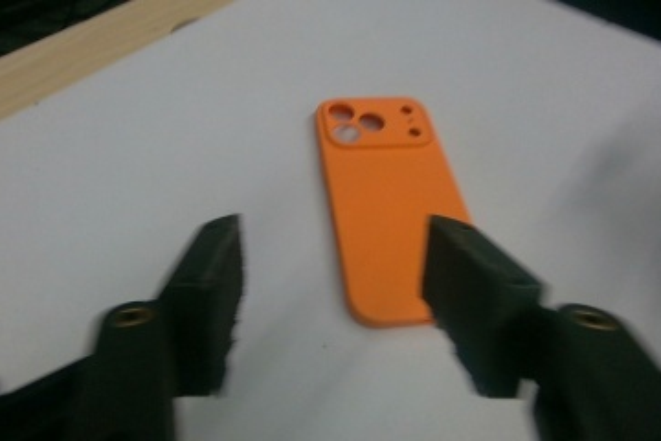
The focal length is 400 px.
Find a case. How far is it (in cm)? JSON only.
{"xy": [388, 201], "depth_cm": 22.0}
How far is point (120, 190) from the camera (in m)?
0.228
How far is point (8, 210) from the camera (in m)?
0.216
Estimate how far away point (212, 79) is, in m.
0.283
